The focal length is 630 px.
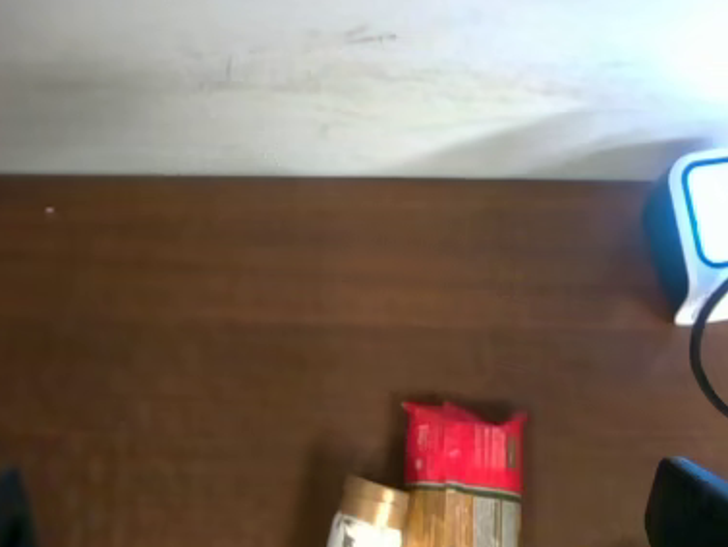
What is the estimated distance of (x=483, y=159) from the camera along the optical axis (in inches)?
22.83

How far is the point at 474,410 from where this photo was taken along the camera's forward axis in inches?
20.02

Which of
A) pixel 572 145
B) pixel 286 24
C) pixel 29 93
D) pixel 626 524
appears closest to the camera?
pixel 286 24

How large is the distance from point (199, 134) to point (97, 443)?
0.908 feet

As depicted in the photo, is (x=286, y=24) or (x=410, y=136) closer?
(x=286, y=24)

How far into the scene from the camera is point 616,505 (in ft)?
1.56

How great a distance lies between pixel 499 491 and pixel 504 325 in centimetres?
14.7

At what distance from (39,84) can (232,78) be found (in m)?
0.16

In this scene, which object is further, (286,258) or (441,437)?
(286,258)

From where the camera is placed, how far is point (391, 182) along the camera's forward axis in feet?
1.98

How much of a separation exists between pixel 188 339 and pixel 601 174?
0.41m

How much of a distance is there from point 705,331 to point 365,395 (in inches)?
11.51

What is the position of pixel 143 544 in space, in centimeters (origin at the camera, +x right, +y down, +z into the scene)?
(-16.6, 20.4, 46.4)

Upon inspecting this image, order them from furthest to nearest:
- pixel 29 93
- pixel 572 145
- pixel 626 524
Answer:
pixel 572 145
pixel 29 93
pixel 626 524

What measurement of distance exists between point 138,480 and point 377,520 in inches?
7.64

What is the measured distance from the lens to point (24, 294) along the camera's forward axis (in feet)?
1.82

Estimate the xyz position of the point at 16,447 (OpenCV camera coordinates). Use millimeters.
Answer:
(-282, 141, 497)

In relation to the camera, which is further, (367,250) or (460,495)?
(367,250)

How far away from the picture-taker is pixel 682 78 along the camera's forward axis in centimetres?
47.7

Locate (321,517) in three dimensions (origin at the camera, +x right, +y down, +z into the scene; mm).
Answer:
(-32, 185, 473)

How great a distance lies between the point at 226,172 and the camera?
609 millimetres

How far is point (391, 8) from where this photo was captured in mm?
427

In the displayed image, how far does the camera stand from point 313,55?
465 millimetres
